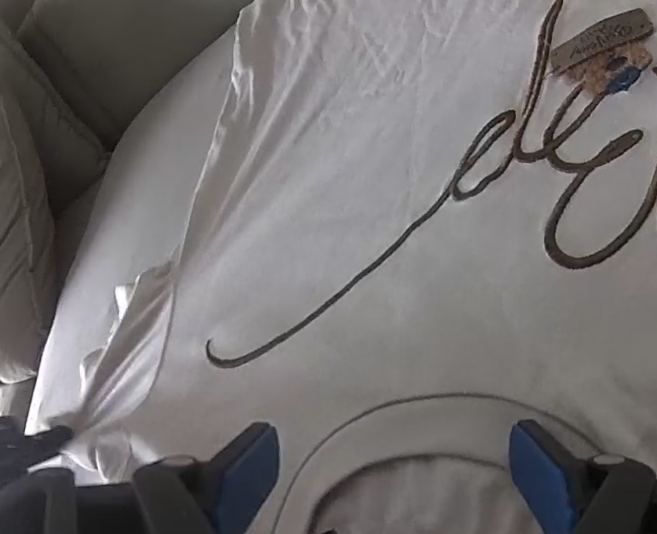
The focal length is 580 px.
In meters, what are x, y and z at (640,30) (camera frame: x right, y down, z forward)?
(0.123, -0.097, 0.199)

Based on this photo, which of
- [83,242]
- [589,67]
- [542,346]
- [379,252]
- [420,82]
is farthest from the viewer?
[83,242]

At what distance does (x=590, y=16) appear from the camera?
228mm

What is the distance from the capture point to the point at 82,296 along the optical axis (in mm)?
622

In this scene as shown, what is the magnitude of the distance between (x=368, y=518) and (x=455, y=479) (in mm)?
37

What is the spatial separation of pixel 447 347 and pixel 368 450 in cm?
4.7

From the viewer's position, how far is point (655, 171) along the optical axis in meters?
0.168

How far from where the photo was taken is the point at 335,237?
28.9cm

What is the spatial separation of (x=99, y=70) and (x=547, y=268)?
825 mm

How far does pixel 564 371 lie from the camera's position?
16.2 cm

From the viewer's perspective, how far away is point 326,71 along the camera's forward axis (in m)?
0.404

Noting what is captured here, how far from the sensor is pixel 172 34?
0.729 m

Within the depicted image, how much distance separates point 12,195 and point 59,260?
0.123 m

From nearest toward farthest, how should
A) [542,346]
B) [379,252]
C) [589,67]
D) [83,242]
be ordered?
[542,346]
[589,67]
[379,252]
[83,242]

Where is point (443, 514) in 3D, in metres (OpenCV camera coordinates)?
(0.035, 0.077, 0.169)

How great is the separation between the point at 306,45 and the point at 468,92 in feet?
0.748

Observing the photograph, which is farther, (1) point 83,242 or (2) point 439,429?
(1) point 83,242

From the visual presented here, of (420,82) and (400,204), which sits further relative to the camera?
(420,82)

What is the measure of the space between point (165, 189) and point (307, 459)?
387mm

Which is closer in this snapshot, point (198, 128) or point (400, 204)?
point (400, 204)

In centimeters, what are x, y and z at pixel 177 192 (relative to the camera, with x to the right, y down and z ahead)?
(-13.6, -6.7, 51.6)

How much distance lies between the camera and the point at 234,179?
42.4 centimetres

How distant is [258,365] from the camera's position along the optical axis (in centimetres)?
28.3
